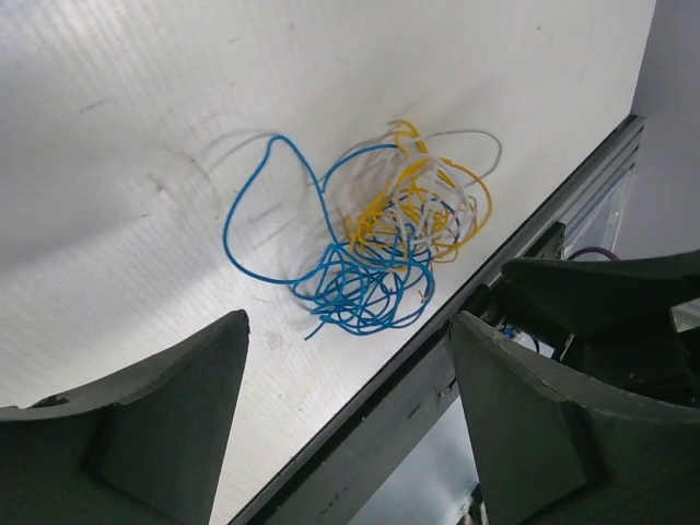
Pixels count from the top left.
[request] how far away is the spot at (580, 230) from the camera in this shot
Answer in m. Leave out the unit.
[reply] 0.542
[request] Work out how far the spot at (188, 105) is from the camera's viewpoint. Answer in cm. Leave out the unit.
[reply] 16.5
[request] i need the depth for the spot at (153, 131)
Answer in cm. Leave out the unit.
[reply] 16.1
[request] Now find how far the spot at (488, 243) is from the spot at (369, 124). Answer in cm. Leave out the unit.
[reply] 20.8
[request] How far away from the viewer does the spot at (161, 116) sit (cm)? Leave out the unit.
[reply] 16.0
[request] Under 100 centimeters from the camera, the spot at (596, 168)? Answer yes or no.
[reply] yes
